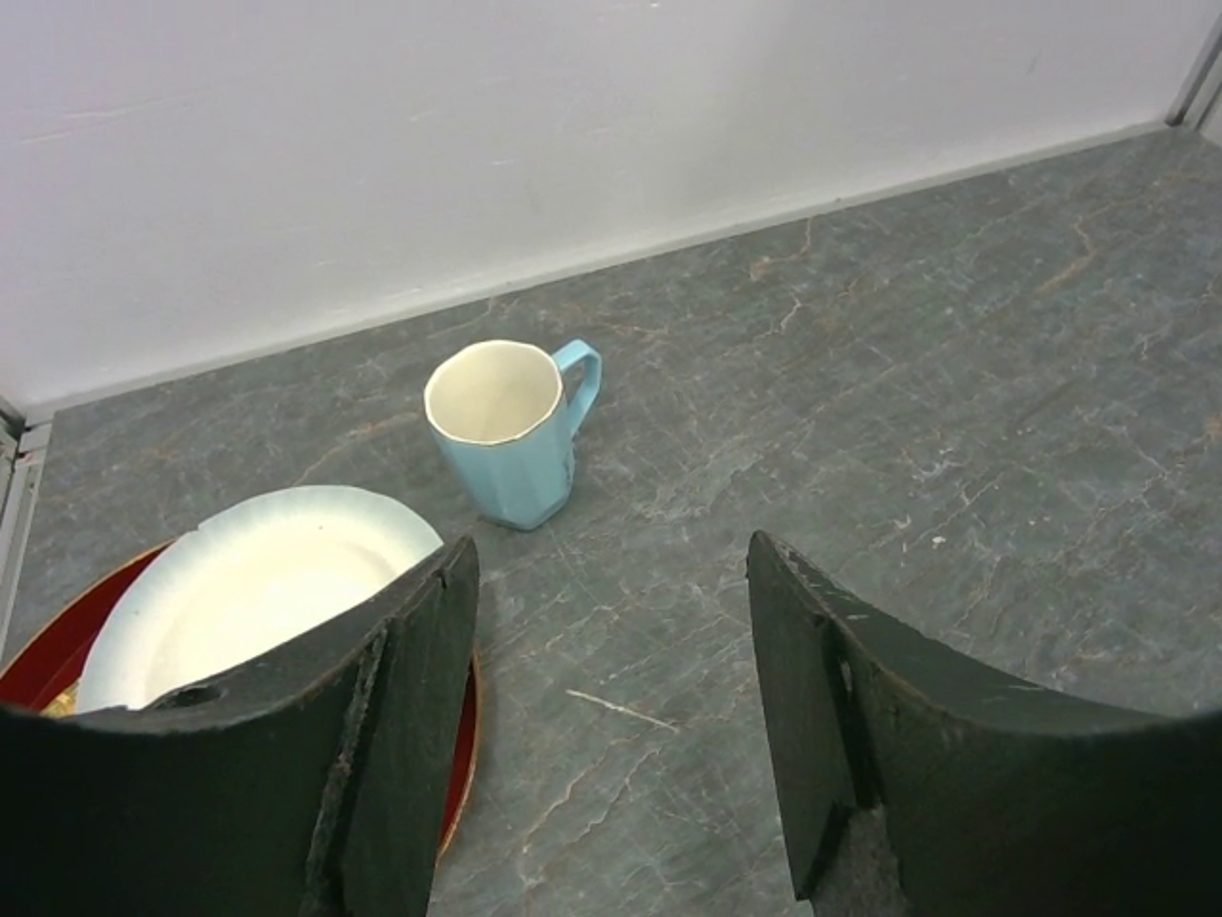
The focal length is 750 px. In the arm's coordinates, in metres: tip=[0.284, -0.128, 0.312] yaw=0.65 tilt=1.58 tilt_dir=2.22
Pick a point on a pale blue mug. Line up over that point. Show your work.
Pale blue mug: at (499, 447)
Where the gripper would land: (662, 877)
Offset right in the picture ≈ -0.081 m
Offset up in the picture ≈ 0.194 m
Picture right, in the arm's axes = (cos(yaw), sin(yaw)) = (cos(0.65), sin(0.65)) = (0.796, 0.605)
Picture up, in the arm's axes = (-sin(yaw), cos(yaw)) = (-0.605, 0.796)
Move = offset right × picture right + offset up × picture up = -0.081 × (0.796, 0.605) + 0.194 × (-0.605, 0.796) = (-0.182, 0.105) m
Target = tip + move = (0.284, -0.128) + (-0.182, 0.105) = (0.102, -0.023) m
Length of the move = √((-0.182)² + 0.105²) = 0.210 m
Lined up already (within 0.02 m)? 0.210 ≥ 0.02, so no
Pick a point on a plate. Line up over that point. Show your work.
Plate: at (281, 562)
Where the gripper would land: (662, 877)
Offset right in the picture ≈ -0.225 m
Offset up in the picture ≈ 0.163 m
Picture right, in the arm's axes = (cos(yaw), sin(yaw)) = (cos(0.65), sin(0.65)) = (0.796, 0.605)
Picture up, in the arm's axes = (-sin(yaw), cos(yaw)) = (-0.605, 0.796)
Move = offset right × picture right + offset up × picture up = -0.225 × (0.796, 0.605) + 0.163 × (-0.605, 0.796) = (-0.278, -0.006) m
Target = tip + move = (0.284, -0.128) + (-0.278, -0.006) = (0.006, -0.134) m
Length of the move = √((-0.278)² + (-0.006)²) = 0.278 m
Lined up already (within 0.02 m)? 0.278 ≥ 0.02, so no
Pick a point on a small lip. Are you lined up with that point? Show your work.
Small lip: at (516, 344)
Where the gripper would land: (662, 877)
Offset right in the picture ≈ -0.077 m
Offset up in the picture ≈ 0.269 m
Picture right, in the arm's axes = (cos(yaw), sin(yaw)) = (cos(0.65), sin(0.65)) = (0.796, 0.605)
Picture up, in the arm's axes = (-sin(yaw), cos(yaw)) = (-0.605, 0.796)
Move = offset right × picture right + offset up × picture up = -0.077 × (0.796, 0.605) + 0.269 × (-0.605, 0.796) = (-0.224, 0.168) m
Target = tip + move = (0.284, -0.128) + (-0.224, 0.168) = (0.060, 0.040) m
Length of the move = √((-0.224)² + 0.168²) = 0.280 m
Lined up (within 0.02 m)? 0.280 ≥ 0.02, so no
